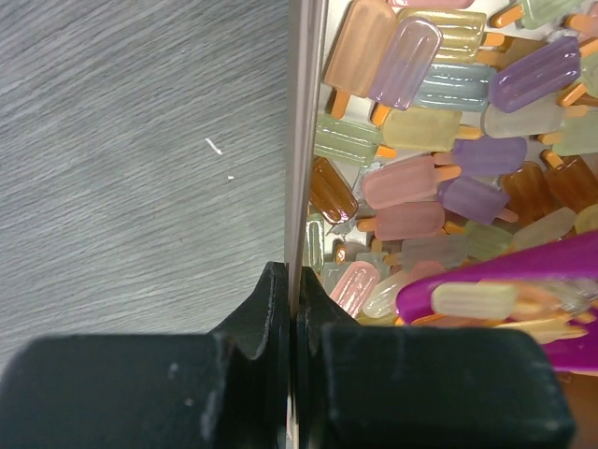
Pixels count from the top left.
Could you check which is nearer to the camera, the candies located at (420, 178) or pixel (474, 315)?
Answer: Pixel (474, 315)
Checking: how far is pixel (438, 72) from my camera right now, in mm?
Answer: 147 millimetres
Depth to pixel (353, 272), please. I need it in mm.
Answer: 189 millimetres
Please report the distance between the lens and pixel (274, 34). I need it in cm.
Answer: 16.3 centimetres
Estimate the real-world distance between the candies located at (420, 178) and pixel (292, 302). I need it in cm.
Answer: 10.1 centimetres
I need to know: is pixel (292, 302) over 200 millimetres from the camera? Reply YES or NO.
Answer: NO
